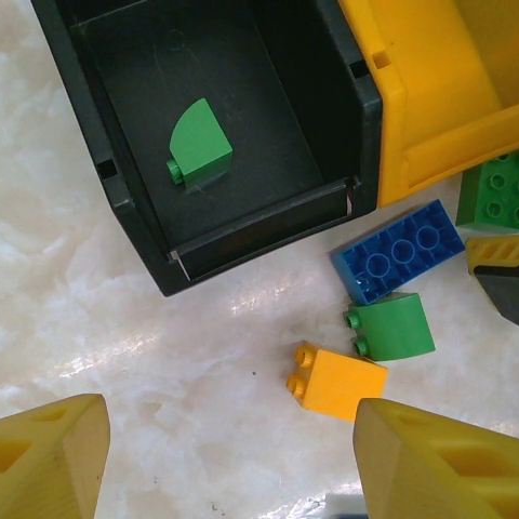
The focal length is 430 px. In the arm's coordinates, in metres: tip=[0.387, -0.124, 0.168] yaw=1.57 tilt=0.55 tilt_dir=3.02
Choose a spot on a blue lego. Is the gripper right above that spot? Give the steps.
Blue lego: at (373, 265)
Going straight down, the gripper lands at: (211, 347)
Error right in the picture ≈ 0.089 m
Error up in the picture ≈ 0.046 m
Picture right, in the arm's axes = (cos(yaw), sin(yaw)) = (cos(1.57), sin(1.57)) = (0.001, 1.000)
Picture up, in the arm's axes = (-sin(yaw), cos(yaw)) = (-1.000, 0.001)
Move = error right × picture right + error up × picture up = 0.089 × (0.001, 1.000) + 0.046 × (-1.000, 0.001) = (-0.046, 0.089) m
New position = tip + move = (0.387, -0.124) + (-0.046, 0.089) = (0.341, -0.035) m
Distance to move = √((-0.046)² + 0.089²) = 0.100 m
Lined up (within 0.02 m)? 0.100 ≥ 0.02, so no
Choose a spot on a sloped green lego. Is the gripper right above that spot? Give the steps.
Sloped green lego: at (200, 148)
Going straight down, the gripper lands at: (211, 347)
Error right in the picture ≈ -0.007 m
Error up in the picture ≈ 0.104 m
Picture right, in the arm's axes = (cos(yaw), sin(yaw)) = (cos(1.57), sin(1.57)) = (0.001, 1.000)
Picture up, in the arm's axes = (-sin(yaw), cos(yaw)) = (-1.000, 0.001)
Move = error right × picture right + error up × picture up = -0.007 × (0.001, 1.000) + 0.104 × (-1.000, 0.001) = (-0.104, -0.007) m
New position = tip + move = (0.387, -0.124) + (-0.104, -0.007) = (0.283, -0.131) m
Distance to move = √((-0.104)² + (-0.007)²) = 0.104 m
Lined up (within 0.02 m)? 0.104 ≥ 0.02, so no
